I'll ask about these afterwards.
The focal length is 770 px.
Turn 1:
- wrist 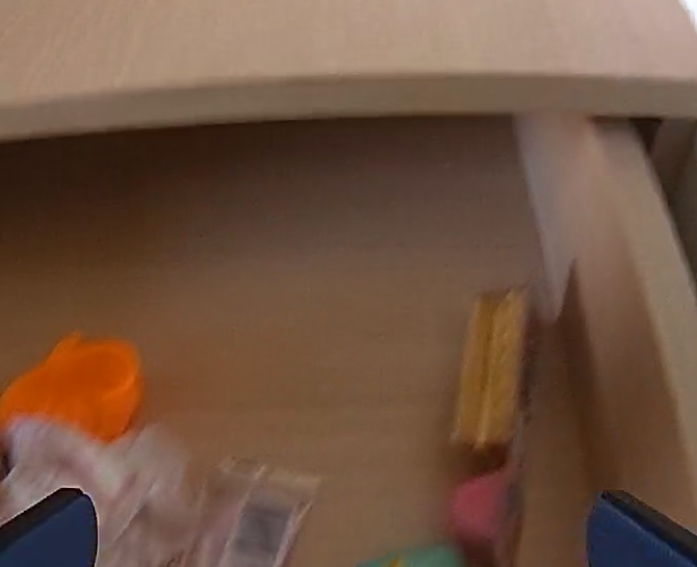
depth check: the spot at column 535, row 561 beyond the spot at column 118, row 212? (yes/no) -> No
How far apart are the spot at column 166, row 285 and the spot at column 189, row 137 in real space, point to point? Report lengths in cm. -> 9.4
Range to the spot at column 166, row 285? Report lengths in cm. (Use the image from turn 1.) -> 33.0
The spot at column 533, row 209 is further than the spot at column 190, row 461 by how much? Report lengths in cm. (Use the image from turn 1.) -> 8.0
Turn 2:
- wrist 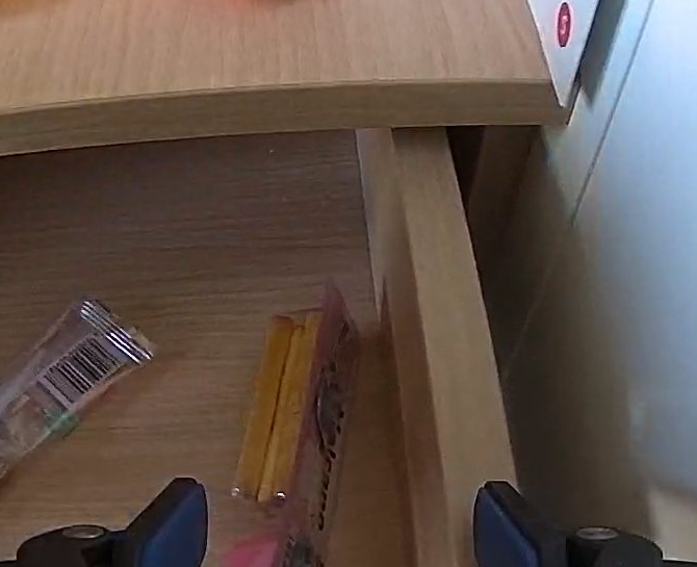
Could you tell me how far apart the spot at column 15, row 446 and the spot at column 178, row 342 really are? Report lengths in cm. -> 7.4
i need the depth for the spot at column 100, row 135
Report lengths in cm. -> 20.2
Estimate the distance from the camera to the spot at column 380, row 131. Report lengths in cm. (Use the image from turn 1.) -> 38.6
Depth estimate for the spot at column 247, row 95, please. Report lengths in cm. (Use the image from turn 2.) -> 19.6
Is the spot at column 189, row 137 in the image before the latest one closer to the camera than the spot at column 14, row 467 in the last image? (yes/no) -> No
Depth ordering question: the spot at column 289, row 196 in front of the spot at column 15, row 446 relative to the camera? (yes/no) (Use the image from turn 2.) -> No
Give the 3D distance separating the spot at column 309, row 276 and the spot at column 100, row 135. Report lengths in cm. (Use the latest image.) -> 12.2
